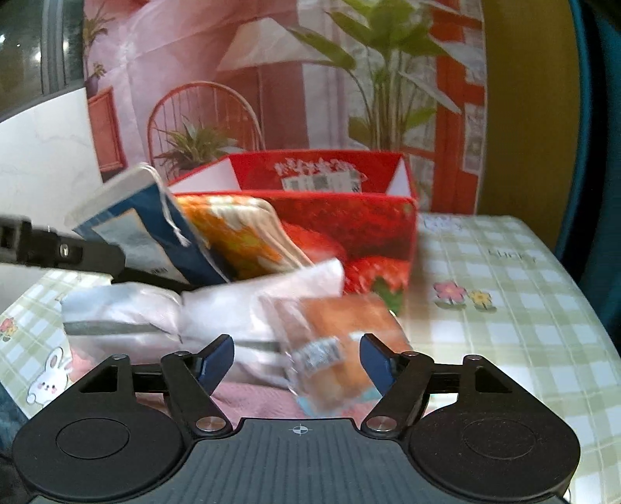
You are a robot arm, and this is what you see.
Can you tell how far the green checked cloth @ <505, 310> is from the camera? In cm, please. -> About 28.0 centimeters.
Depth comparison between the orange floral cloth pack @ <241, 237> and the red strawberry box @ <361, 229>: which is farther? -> The red strawberry box, I'd say.
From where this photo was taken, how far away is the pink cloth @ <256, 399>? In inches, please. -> The depth is 7.8 inches.
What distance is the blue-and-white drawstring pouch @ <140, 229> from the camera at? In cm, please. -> Estimated at 22.5 centimeters.
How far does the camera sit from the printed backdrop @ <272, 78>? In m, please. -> It's 0.573 meters away.
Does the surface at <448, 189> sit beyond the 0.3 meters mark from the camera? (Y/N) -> Y
